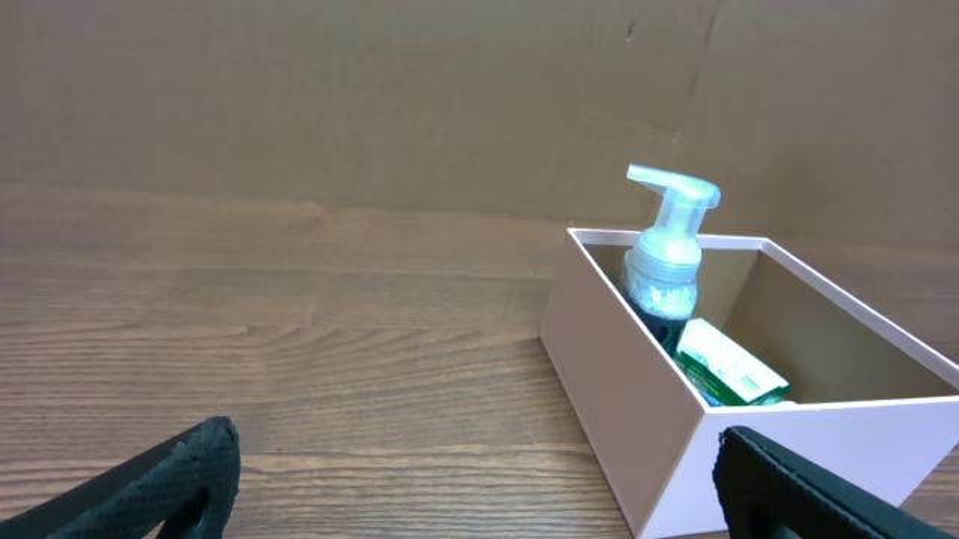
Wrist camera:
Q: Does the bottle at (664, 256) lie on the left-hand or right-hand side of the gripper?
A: right
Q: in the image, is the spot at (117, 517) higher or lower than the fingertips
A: lower
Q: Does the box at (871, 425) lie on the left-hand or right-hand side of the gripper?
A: right
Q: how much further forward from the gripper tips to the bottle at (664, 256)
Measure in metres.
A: around 0.201 metres
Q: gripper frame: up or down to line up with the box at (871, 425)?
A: down
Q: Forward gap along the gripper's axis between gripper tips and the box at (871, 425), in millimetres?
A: around 113 millimetres
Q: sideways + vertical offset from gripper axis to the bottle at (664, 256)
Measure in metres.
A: right: 0.112 metres, down: 0.051 metres
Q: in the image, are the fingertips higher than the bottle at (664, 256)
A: no
